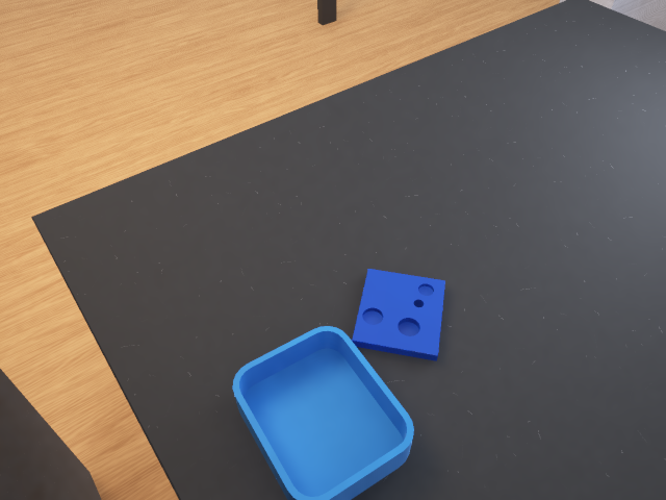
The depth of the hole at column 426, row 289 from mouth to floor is 0.2 inches.
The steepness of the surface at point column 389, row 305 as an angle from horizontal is 0°.
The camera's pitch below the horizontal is 47°.
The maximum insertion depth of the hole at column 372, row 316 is 0.3 inches.
